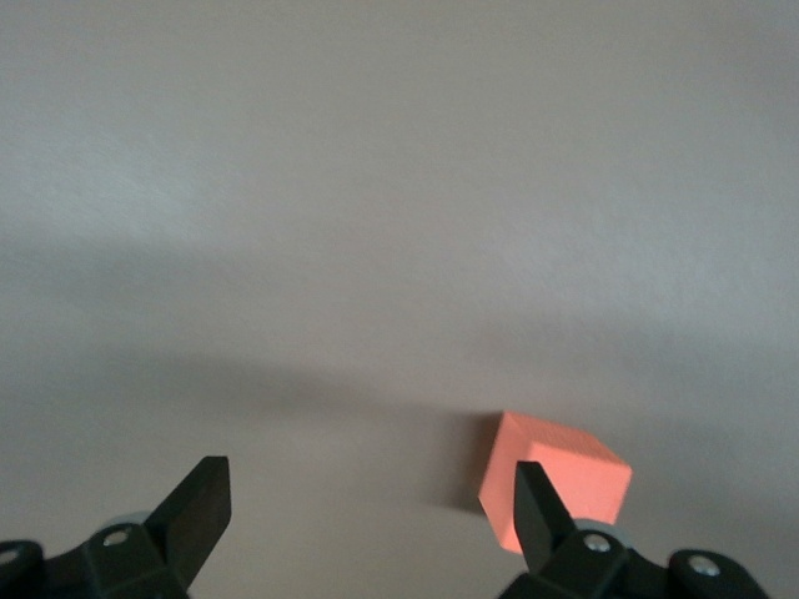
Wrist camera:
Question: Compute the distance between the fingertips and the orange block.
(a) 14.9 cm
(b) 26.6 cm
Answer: a

